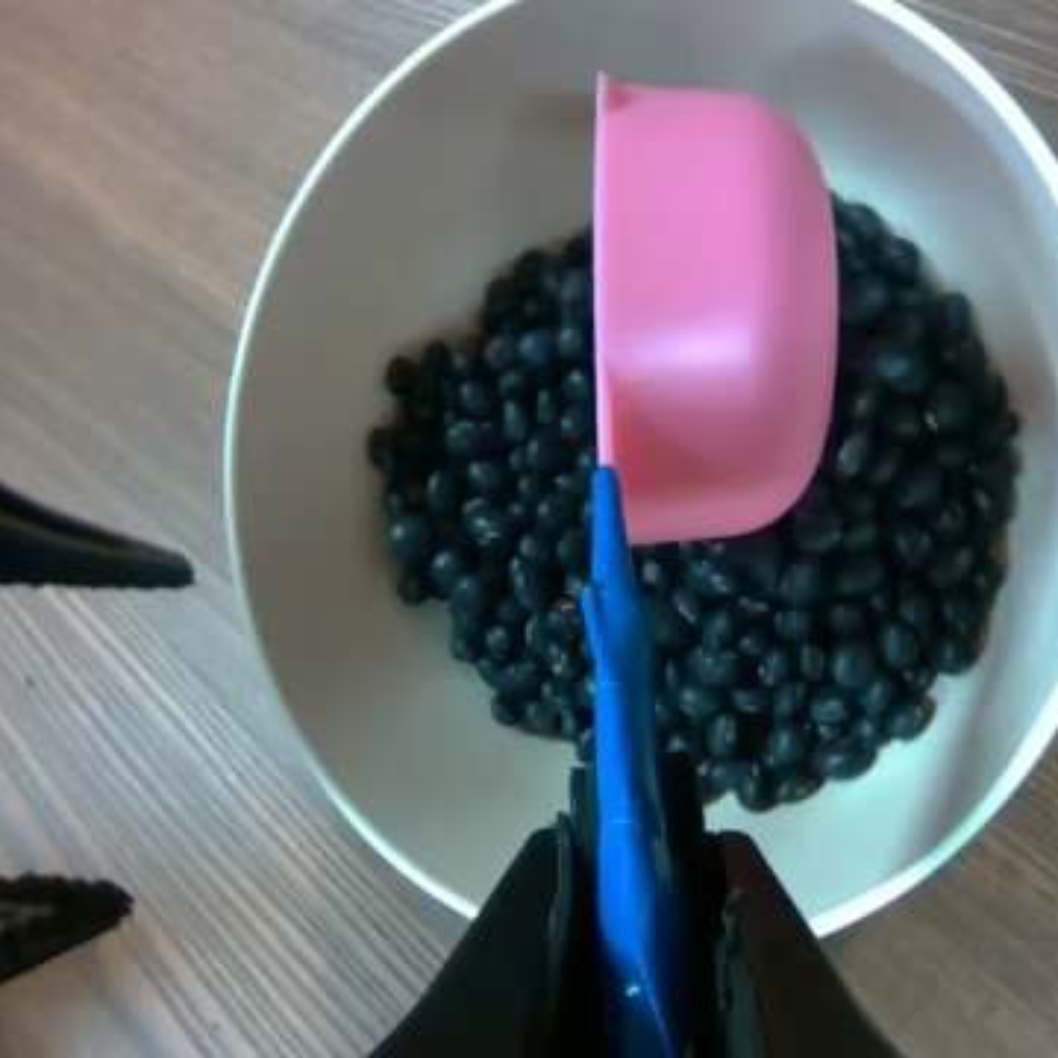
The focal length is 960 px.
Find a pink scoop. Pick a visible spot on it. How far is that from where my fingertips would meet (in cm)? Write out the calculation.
Where the fingertips would meet: pixel (643, 877), depth ≈ 9.5 cm
Pink scoop: pixel (718, 251), depth ≈ 12.9 cm
Forward = object depth - fingertip depth = 12.9 - 9.5 = 3.4 cm
Right of the fingertips ≈ 1.0 cm
Down from the fingertips ≈ -7.2 cm
Total distance = √(forward² + right² + down²) = √(3.4² + 1.0² + (-7.2)²) = 8.0 cm
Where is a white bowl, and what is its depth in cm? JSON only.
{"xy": [451, 177], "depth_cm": 20.1}
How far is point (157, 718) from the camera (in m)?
0.36
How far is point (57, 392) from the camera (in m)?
0.39
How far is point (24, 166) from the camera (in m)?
0.40
